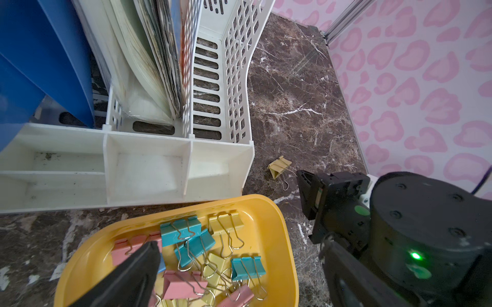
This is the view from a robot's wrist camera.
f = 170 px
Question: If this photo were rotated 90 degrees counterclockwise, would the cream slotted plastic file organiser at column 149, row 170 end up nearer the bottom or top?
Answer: bottom

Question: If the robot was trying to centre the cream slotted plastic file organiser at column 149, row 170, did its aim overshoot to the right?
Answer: yes

